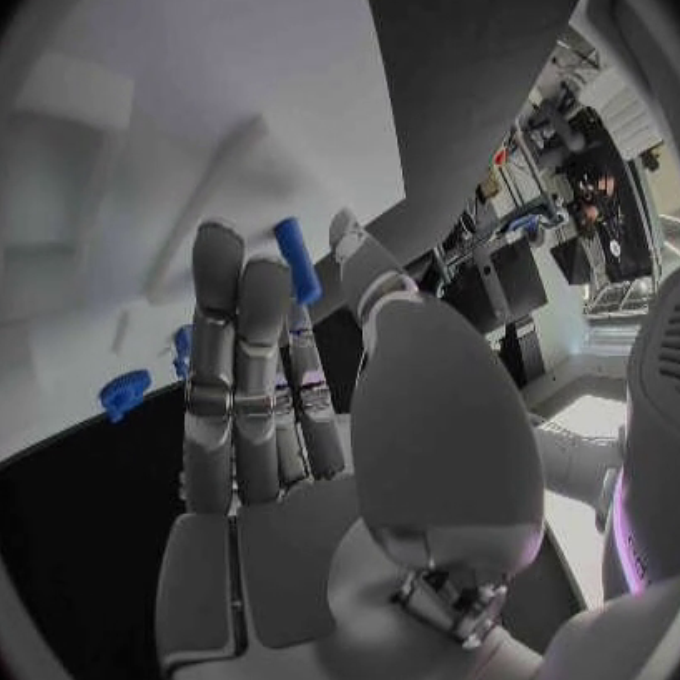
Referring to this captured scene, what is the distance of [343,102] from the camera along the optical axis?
77 millimetres

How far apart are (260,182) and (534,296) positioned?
1207 mm

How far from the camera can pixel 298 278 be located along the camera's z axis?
4.75 inches

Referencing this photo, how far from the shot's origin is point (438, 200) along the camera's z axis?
0.813ft

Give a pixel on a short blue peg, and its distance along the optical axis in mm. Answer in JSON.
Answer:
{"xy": [296, 258], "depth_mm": 123}

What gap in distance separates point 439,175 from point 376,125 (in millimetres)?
123

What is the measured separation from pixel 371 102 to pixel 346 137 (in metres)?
0.020

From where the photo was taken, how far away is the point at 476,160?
0.181 m

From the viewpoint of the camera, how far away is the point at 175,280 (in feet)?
0.375

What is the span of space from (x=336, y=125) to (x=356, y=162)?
35 millimetres

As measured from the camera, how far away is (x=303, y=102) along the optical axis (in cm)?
6.9

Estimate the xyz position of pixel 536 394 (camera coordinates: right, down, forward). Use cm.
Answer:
(256.1, 56.5, 220.2)

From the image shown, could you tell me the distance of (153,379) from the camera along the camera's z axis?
24.0cm

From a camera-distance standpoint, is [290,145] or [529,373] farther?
[529,373]

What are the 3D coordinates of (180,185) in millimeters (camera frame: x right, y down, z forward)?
(-64, -49, 68)

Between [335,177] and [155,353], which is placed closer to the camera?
[335,177]

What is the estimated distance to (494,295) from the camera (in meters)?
0.896

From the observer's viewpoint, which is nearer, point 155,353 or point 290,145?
point 290,145
